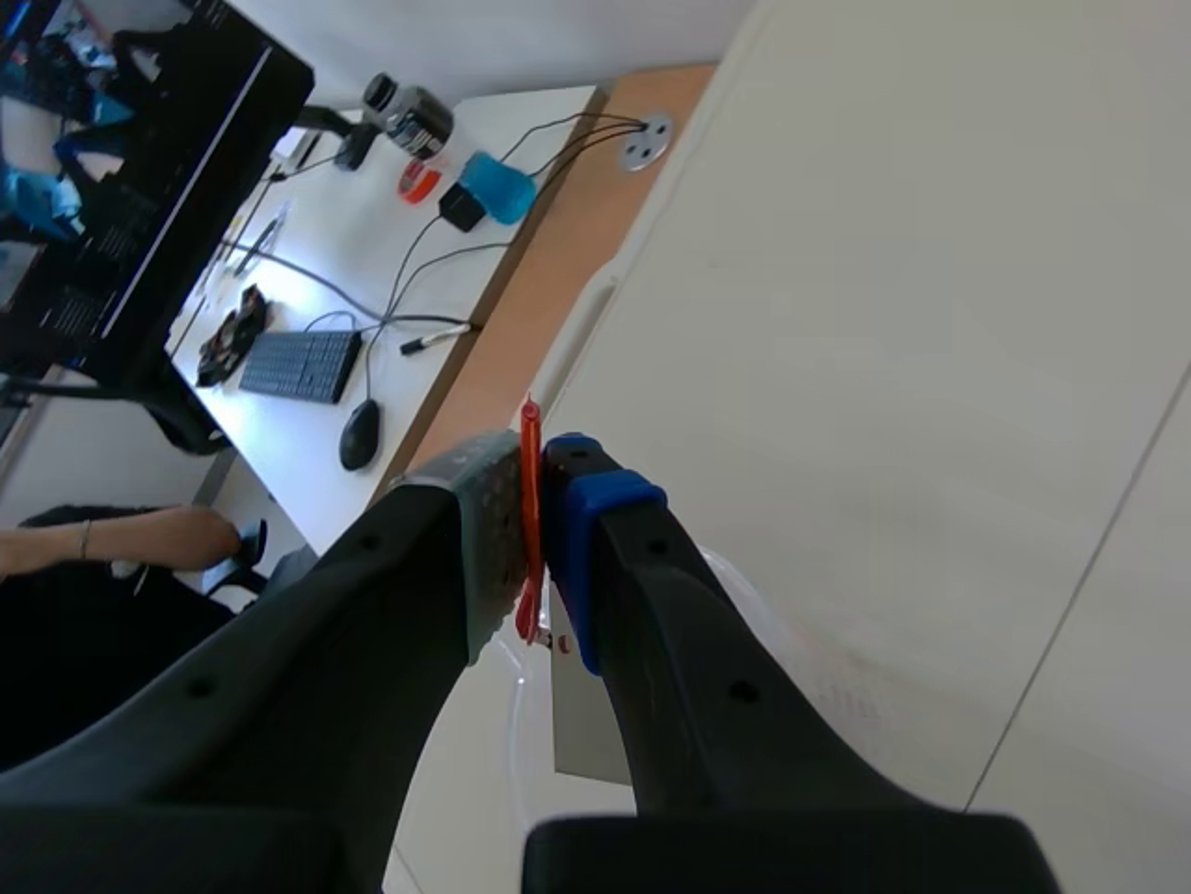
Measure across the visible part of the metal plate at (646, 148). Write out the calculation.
Physical span: about 7.3 cm
Opposite edges: (624, 168), (669, 119)
Apparent span = sqrt((669 - 624)^2 + (168 - 119)^2) = 67 px
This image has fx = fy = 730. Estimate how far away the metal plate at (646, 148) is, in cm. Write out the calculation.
Distance = focal length * physical span / apparent span = 730 * 7.3 / 67 = 79.5 cm
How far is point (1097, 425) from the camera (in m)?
0.230
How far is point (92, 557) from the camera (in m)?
1.102
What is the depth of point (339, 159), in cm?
142.7
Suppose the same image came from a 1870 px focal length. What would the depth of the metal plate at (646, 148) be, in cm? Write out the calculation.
Distance = focal length * physical span / apparent span = 1870 * 7.3 / 67 = 203.7 cm
